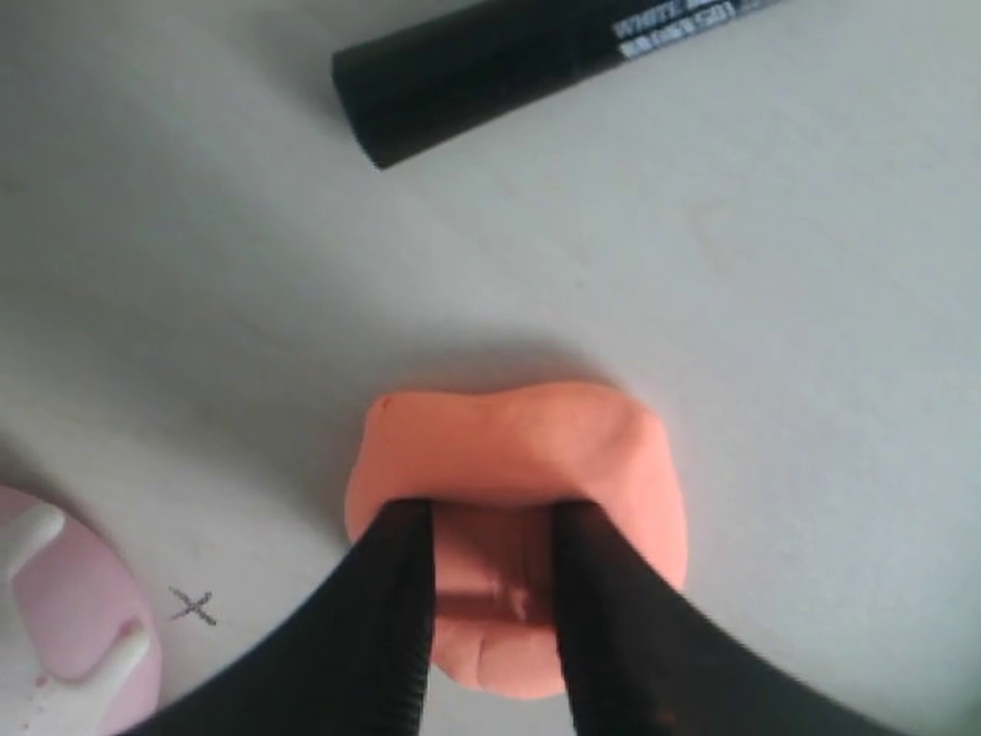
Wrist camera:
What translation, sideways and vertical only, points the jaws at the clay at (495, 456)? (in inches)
0.0 to the left, then 0.7 up
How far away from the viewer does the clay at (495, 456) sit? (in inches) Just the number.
4.4
